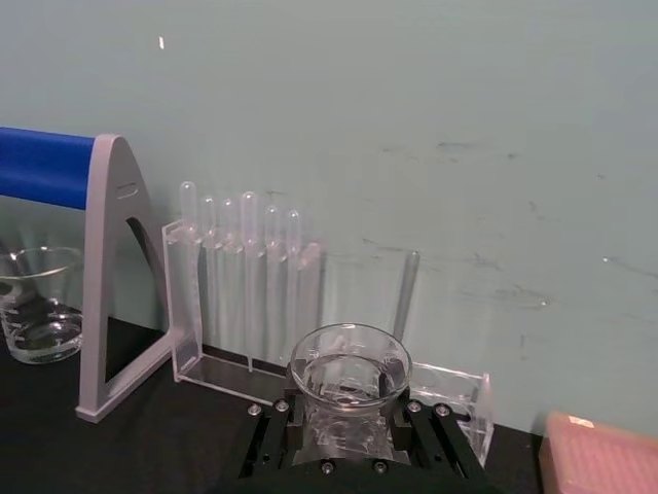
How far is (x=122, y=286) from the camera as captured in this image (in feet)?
1.808

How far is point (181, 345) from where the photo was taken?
0.461 meters

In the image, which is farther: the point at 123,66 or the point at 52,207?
the point at 52,207

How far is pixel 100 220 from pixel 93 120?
178 millimetres

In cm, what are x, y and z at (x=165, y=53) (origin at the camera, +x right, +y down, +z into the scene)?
(-16.7, -20.1, 41.5)

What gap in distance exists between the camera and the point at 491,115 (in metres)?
0.334

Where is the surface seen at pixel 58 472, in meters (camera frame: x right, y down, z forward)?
(-0.231, 0.195, 0.346)

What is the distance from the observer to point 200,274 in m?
0.467

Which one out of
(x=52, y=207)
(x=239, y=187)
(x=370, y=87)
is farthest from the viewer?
(x=52, y=207)

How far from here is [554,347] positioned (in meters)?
0.383

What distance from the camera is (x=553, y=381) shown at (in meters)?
0.395

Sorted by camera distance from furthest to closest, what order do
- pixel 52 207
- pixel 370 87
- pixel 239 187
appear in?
pixel 52 207 → pixel 239 187 → pixel 370 87

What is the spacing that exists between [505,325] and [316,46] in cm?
31.7

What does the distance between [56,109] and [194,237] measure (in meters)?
0.265

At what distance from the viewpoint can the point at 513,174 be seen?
0.344m

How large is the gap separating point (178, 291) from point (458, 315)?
0.964 feet

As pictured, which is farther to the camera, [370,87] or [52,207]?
[52,207]

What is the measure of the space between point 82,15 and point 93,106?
93mm

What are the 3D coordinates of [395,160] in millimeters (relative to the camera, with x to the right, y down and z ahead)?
(63, -80, 373)

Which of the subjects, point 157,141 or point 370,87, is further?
point 157,141

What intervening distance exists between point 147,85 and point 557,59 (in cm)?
39.3

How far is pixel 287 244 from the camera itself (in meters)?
0.386

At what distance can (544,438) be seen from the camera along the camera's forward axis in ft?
1.246
